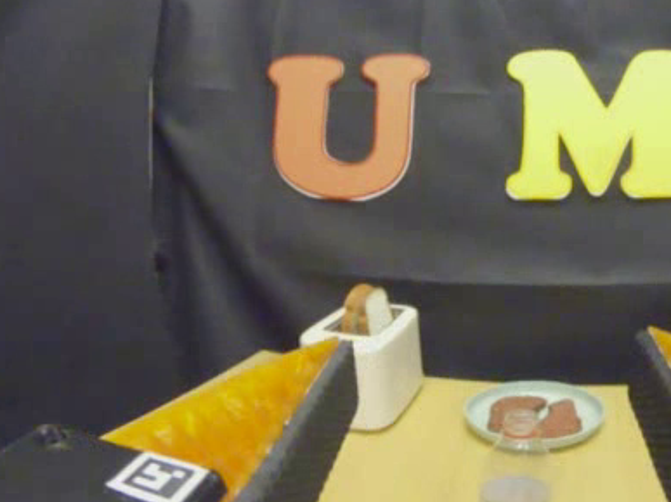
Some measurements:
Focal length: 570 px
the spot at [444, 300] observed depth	95.2 centimeters
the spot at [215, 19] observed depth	104.8 centimeters
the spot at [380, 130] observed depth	96.7 centimeters
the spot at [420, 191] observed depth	95.1 centimeters
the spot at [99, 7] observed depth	95.6 centimeters
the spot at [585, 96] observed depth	84.8 centimeters
